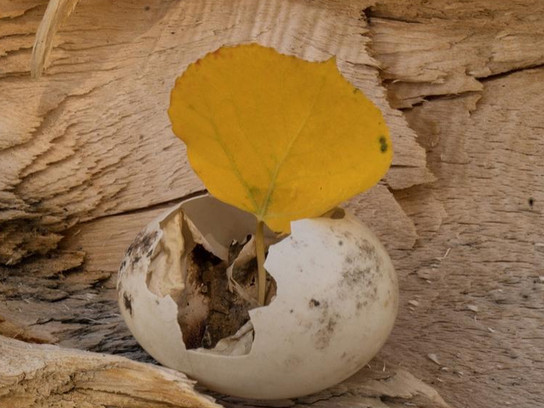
The range from the camera to the broken eggshell seen at 274,333 is 265 mm.
The leaf stem is at a depth of 273 mm.
The vector from the leaf stem seen at 260,263 to the yellow leaf seen at 278,132 has a length of 27 mm.
The yellow leaf seen at 278,132 is at a depth of 269 mm.
The photo places the point at 317,224 at a depth of 274 mm.
The point at 506,26 appears at a camera distance of 322 mm.
The Euclidean distance from the broken eggshell seen at 274,333 to the point at 506,26 measures 105 mm.
The point at 65,165 lies at a distance from the point at 317,224 of about 78 mm.
